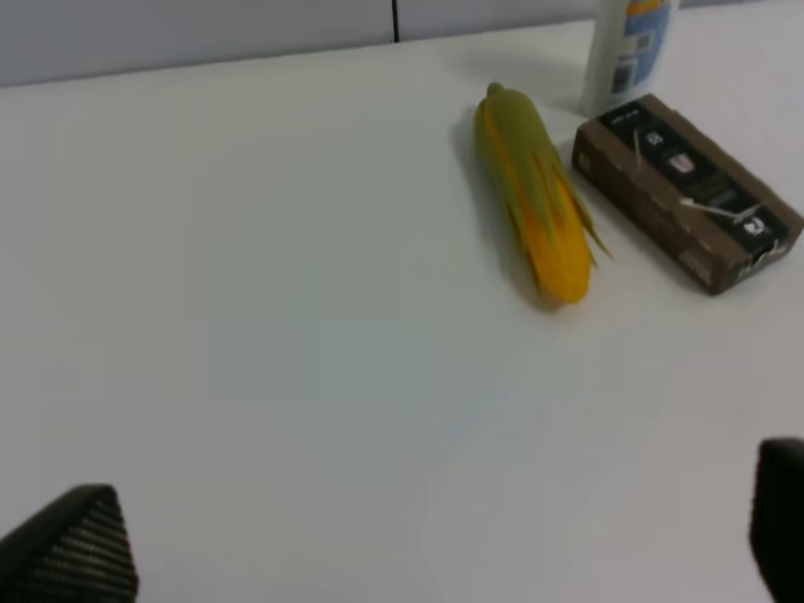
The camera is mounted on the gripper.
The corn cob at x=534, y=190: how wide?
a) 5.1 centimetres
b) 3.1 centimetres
a)
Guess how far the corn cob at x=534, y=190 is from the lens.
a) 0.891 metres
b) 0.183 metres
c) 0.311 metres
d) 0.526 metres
d)
